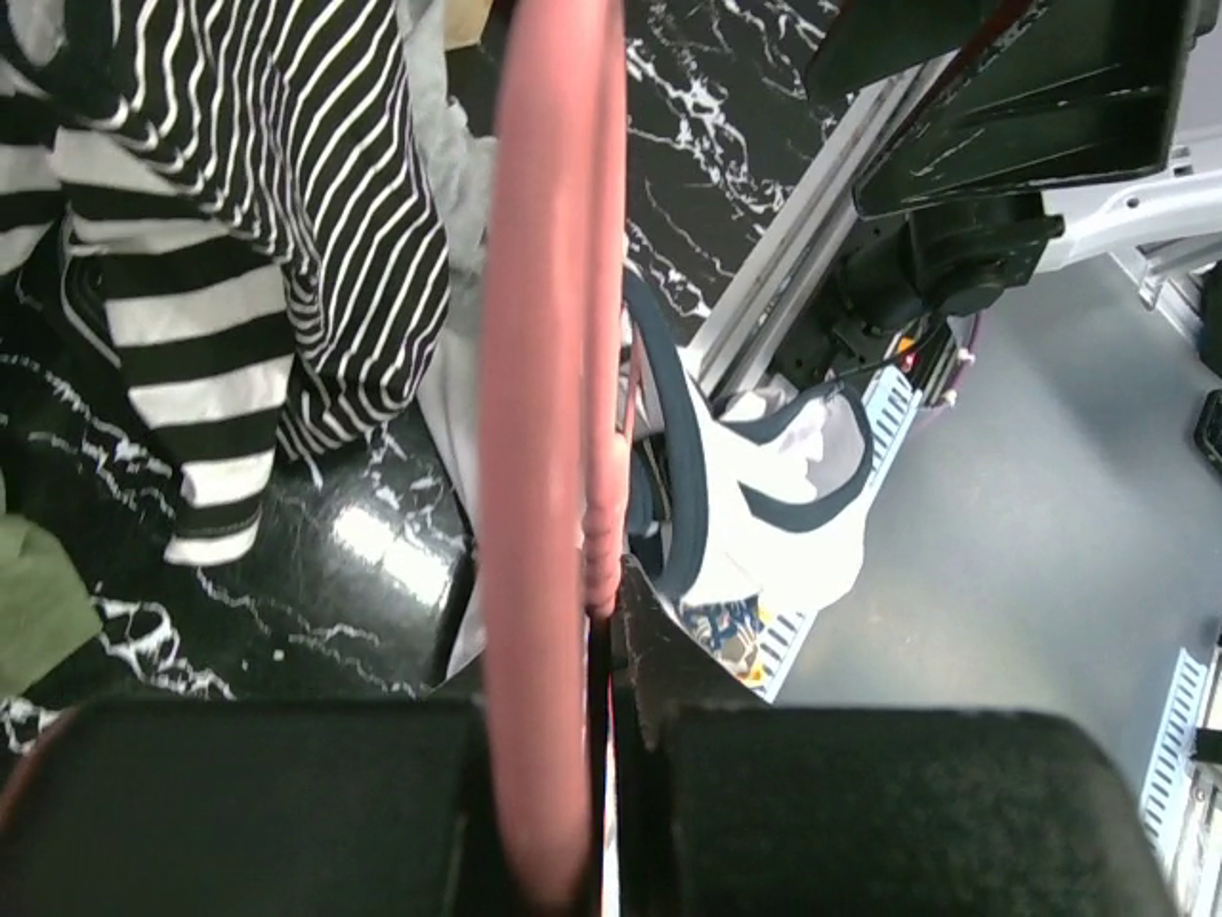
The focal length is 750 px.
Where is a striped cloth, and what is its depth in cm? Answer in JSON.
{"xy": [214, 153], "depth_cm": 19.0}
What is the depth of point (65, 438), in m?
0.339
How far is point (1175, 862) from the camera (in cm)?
58.2
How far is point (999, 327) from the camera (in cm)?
60.9
